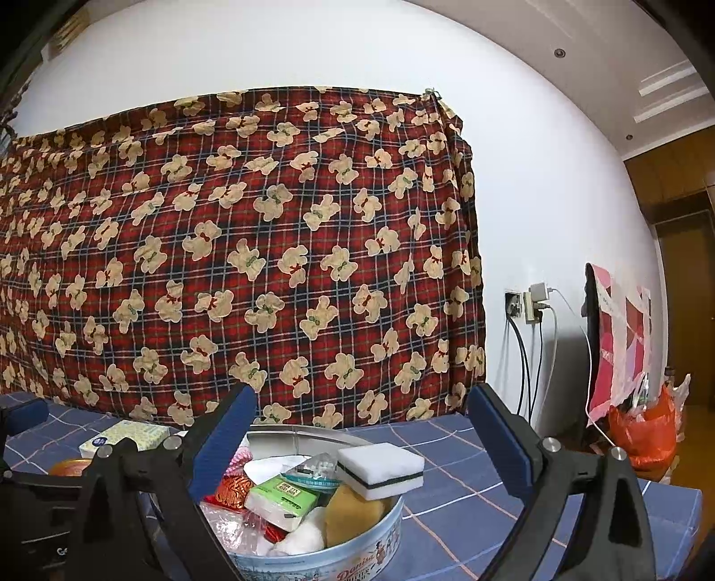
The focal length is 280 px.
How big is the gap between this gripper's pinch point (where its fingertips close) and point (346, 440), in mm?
250

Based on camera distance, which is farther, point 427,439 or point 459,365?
point 459,365

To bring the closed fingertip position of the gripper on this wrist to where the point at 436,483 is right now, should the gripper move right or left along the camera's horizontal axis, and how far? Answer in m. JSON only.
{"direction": "right", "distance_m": 0.098}

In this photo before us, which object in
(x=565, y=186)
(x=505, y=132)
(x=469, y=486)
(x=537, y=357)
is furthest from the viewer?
(x=565, y=186)

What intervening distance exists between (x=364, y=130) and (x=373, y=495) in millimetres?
673

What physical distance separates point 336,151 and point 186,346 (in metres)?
0.49

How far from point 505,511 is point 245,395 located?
0.30 meters

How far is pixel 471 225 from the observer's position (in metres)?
0.60

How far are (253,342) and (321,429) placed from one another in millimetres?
213

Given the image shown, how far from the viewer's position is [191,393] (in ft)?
1.39

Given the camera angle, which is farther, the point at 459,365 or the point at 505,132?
the point at 505,132

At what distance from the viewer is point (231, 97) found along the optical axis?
443 mm

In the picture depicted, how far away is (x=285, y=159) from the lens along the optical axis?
0.49m

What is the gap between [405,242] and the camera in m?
0.56

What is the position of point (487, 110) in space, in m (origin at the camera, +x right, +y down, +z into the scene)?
(0.467, -0.731, 0.740)

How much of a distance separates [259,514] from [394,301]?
447 millimetres

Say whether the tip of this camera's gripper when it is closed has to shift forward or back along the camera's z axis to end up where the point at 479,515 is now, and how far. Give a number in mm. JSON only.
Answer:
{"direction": "forward", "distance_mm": 84}

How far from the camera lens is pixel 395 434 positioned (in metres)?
0.49

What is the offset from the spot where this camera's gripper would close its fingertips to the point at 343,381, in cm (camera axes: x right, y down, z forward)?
(-3.5, 10.7, 39.3)

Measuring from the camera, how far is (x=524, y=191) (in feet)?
2.46

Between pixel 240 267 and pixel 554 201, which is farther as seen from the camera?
pixel 554 201

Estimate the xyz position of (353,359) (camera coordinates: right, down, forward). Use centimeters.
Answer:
(-1.5, 10.0, 52.9)

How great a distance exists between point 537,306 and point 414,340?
1.417 ft

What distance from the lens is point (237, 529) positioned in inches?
5.99

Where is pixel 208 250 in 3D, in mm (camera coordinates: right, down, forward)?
(-276, -103, 436)

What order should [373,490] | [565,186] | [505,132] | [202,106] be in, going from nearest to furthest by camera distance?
1. [373,490]
2. [202,106]
3. [505,132]
4. [565,186]

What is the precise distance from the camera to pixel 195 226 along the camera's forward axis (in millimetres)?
423
